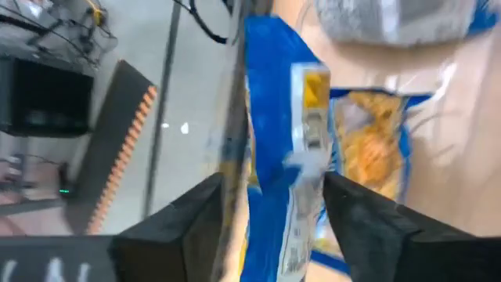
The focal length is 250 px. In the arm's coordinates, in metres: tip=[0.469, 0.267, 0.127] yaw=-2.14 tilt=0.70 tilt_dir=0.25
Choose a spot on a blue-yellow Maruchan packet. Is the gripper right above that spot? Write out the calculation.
Blue-yellow Maruchan packet: at (282, 157)
Where the gripper would land: (276, 187)
Gap right in the picture ~ 0.010 m
Gap up in the picture ~ 0.012 m
Picture right, in the arm's axes = (cos(yaw), sin(yaw)) = (cos(-2.14), sin(-2.14)) = (-0.539, -0.842)
Picture up, in the arm's axes = (-sin(yaw), cos(yaw)) = (0.842, -0.539)
Move = gap right * picture right + gap up * picture up = 0.010 * (-0.539, -0.842) + 0.012 * (0.842, -0.539) = (0.005, -0.015) m
New position = tip + move = (0.469, 0.267) + (0.005, -0.015) = (0.474, 0.252) m
Distance to move = sqrt(0.005**2 + (-0.015)**2) = 0.016 m
Lined up (within 0.02 m)? 0.016 < 0.02, so yes
